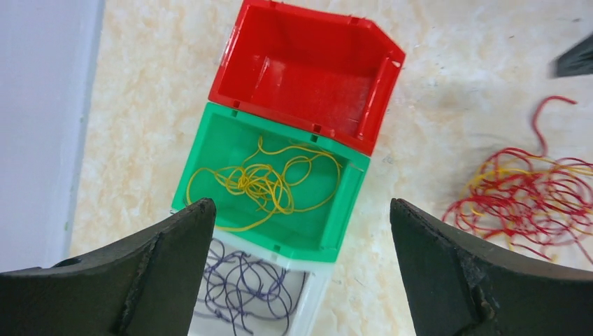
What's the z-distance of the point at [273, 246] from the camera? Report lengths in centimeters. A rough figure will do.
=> The camera is 29 centimeters from the point at [273, 246].
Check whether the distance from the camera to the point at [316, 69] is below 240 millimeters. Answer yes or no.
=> no
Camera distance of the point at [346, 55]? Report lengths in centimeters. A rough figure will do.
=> I'd say 34 centimeters.
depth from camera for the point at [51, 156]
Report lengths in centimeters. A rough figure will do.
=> The point at [51, 156] sits about 43 centimeters away.
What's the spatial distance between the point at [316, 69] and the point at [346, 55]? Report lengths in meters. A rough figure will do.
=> My estimate is 0.05 meters.
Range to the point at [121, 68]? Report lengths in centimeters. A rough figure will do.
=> Around 44 centimeters.
